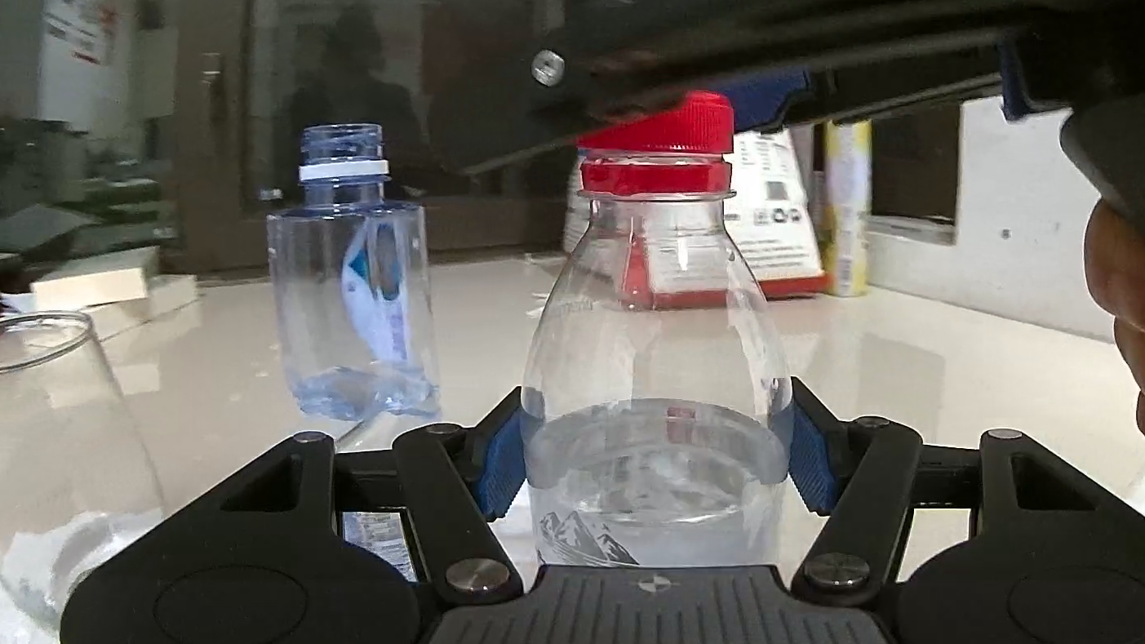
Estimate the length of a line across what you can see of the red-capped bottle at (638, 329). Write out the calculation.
Real size: about 4.6 cm
Edge pixels: (536, 332), (773, 327)
Size in pixels = sqrt((773 - 536)^2 + (332 - 327)^2) = 237 px
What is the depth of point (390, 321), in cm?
17.6
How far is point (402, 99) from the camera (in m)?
0.835
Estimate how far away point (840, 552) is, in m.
0.065
